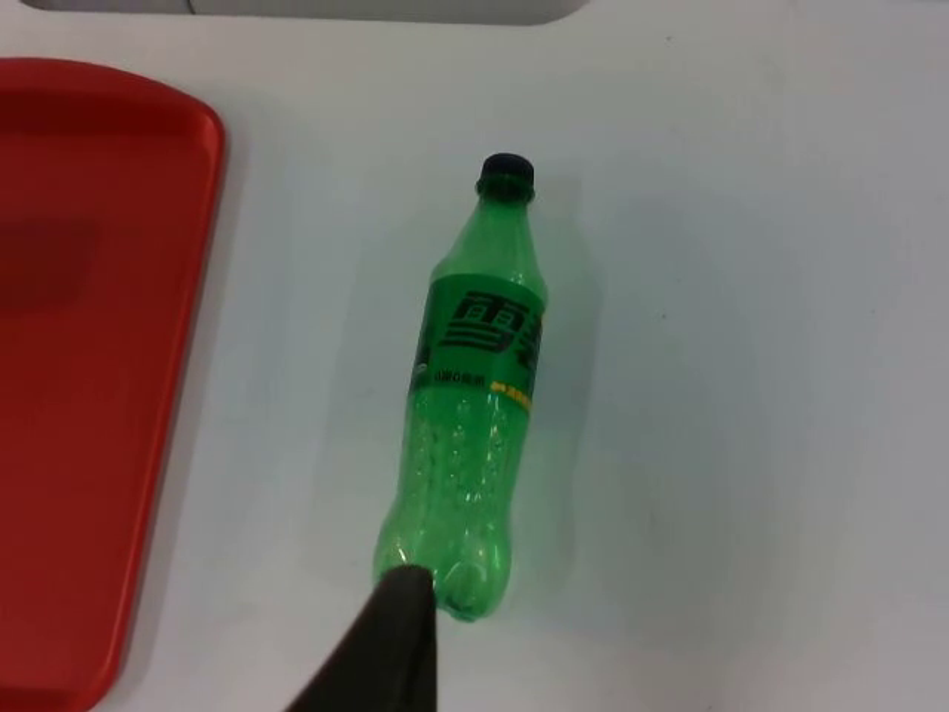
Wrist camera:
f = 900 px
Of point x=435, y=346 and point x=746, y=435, point x=746, y=435 is lower.
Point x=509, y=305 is 0.06 metres above the table.
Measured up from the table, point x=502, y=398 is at 0.05 metres.
